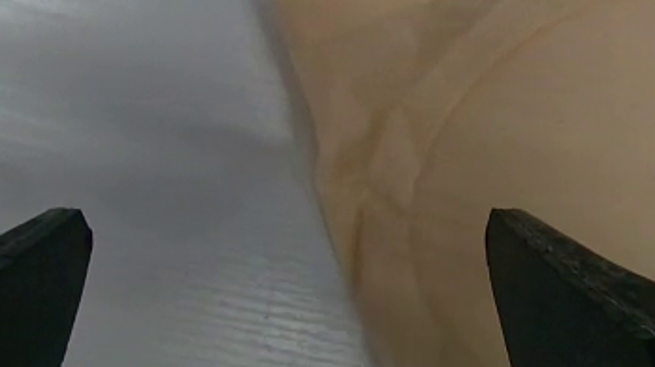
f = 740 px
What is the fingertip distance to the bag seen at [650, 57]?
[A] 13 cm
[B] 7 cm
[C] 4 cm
A

